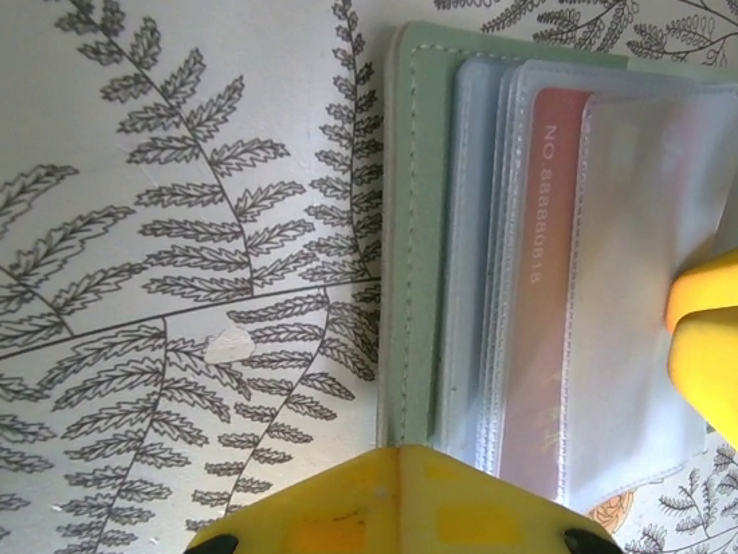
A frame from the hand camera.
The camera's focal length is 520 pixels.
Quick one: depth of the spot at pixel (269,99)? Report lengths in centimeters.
It's about 7.6 cm away.

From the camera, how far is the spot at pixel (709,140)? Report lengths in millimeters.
Depth: 119 mm.

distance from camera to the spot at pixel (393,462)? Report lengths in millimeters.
Roughly 83 mm from the viewpoint.

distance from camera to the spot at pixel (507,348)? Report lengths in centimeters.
About 10.0 cm from the camera.

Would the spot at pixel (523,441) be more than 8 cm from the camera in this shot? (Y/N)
Y

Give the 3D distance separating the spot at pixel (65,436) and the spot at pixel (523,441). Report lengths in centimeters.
My estimate is 8.4 cm.

